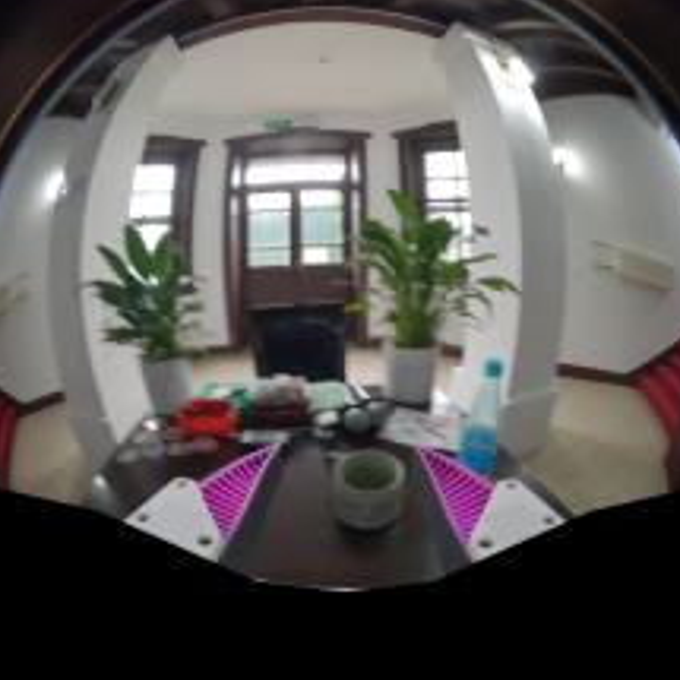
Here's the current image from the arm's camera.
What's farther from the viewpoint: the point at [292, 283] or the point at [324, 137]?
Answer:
The point at [292, 283].
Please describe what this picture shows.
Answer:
The picture shows a gripper with magenta ribbed fingers over a dark table holding a cup, a bottle, two potted plants and assorted small items, in a white-walled room with dark-framed doors and windows.
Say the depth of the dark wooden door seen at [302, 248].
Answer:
3.74 m.
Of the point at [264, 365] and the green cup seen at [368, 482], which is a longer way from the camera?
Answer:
The point at [264, 365].
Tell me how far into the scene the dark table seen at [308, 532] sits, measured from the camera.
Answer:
0.34 m.
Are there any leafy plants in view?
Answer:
Yes, there are.
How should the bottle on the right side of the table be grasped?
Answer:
It should be held gently around its body and kept upright, so that the plastic is not crushed.
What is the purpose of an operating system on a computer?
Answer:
An operating system manages the hardware of a computer and allows other programs to run on it.
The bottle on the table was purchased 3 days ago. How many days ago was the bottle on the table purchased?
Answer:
3 days ago
